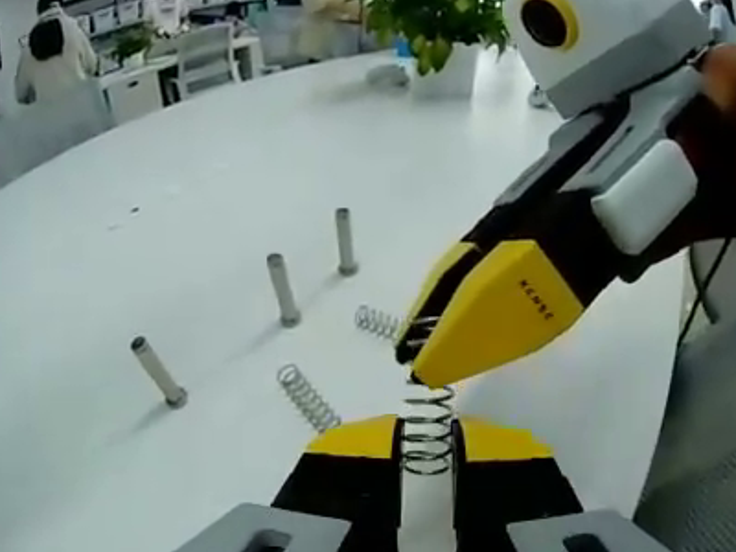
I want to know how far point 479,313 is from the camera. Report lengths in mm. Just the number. 100
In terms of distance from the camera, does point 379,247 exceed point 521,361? Yep.
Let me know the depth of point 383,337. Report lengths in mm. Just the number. 272
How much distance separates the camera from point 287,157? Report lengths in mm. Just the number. 541
